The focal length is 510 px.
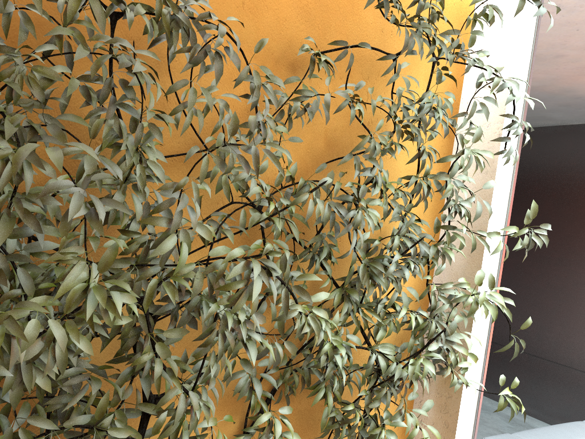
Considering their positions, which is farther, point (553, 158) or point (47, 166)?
point (553, 158)

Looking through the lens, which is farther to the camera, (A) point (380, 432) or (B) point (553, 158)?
(B) point (553, 158)

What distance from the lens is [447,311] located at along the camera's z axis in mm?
2290

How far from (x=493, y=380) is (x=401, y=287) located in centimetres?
431

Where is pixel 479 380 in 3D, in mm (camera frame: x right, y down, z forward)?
(821, 710, 2230)

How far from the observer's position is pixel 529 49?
87.7 inches

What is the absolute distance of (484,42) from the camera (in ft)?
7.58

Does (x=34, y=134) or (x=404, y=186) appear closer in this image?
(x=34, y=134)

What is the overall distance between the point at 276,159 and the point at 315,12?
94 centimetres

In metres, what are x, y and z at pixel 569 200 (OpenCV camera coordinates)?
(2.79, -0.19, 5.10)

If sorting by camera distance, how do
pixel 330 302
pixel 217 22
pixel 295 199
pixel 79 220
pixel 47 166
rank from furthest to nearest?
pixel 330 302 → pixel 217 22 → pixel 295 199 → pixel 79 220 → pixel 47 166

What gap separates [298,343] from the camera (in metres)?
1.98

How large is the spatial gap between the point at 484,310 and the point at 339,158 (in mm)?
776

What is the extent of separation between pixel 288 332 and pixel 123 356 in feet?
2.10

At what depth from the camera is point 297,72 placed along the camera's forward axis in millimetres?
1878

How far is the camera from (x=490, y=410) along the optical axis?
16.9 ft

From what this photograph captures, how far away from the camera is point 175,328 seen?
124 cm

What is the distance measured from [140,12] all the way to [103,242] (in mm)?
681

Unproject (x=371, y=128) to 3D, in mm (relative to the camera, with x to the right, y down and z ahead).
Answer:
(328, -375, 2098)

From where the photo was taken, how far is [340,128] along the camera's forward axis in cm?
201

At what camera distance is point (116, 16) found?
1280 millimetres

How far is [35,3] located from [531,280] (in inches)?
210

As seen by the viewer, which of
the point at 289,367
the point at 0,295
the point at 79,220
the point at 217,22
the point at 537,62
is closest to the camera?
the point at 0,295
